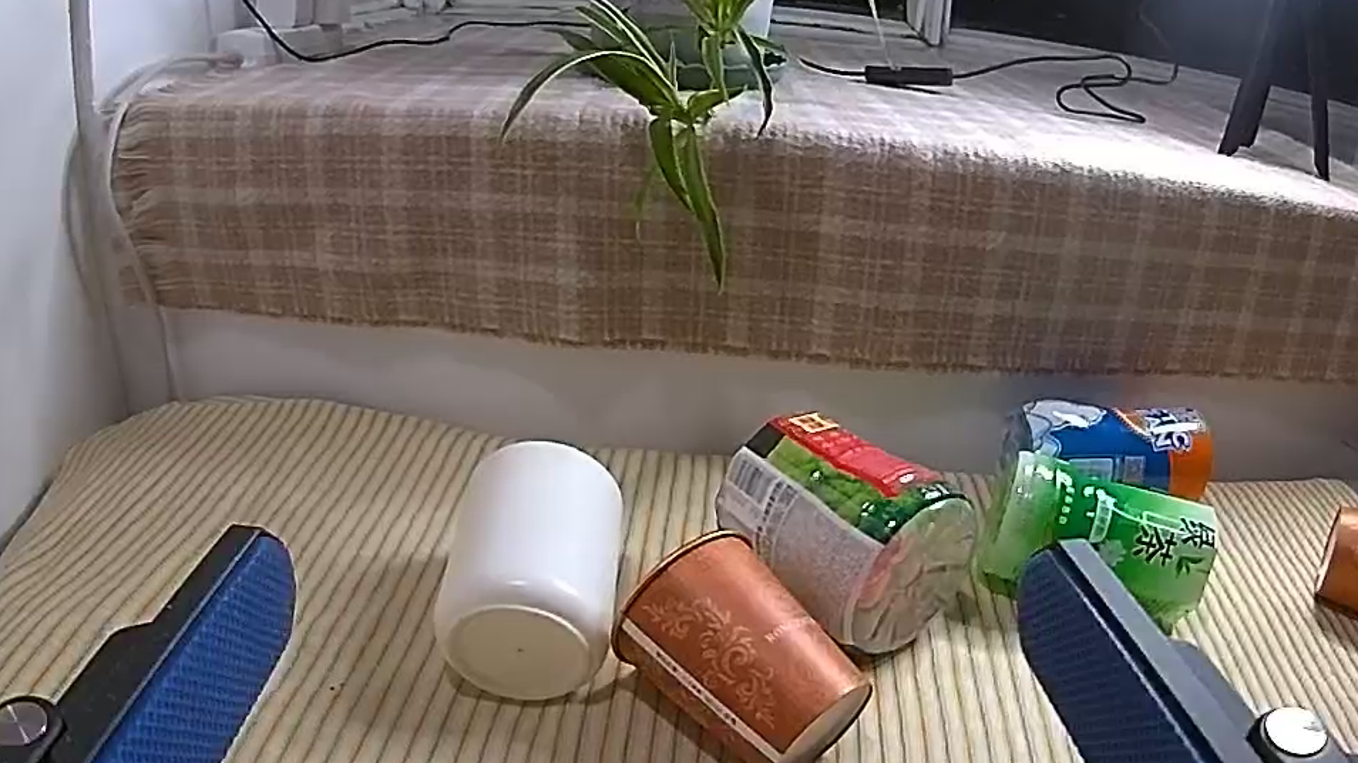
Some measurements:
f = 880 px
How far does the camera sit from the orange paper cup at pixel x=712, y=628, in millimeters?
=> Depth: 308 mm.
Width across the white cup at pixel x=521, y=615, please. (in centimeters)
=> Close to 7.0 cm.
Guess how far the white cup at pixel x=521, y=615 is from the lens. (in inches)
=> Maybe 12.4 in.
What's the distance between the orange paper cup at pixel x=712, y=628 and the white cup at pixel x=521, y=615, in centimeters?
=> I get 7.3 cm.
